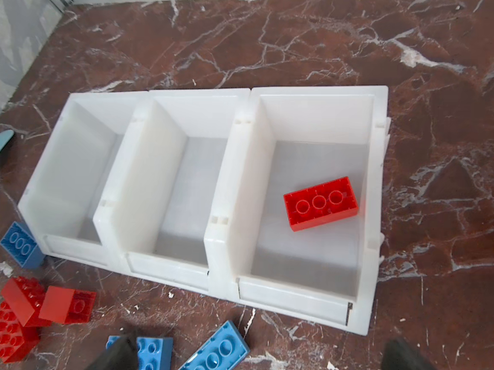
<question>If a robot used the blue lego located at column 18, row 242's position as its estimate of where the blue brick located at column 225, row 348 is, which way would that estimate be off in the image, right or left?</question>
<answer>Left.</answer>
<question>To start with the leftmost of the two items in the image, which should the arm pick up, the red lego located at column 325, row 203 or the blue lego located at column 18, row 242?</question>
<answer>The blue lego.</answer>
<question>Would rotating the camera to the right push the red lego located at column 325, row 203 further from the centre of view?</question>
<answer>No.</answer>
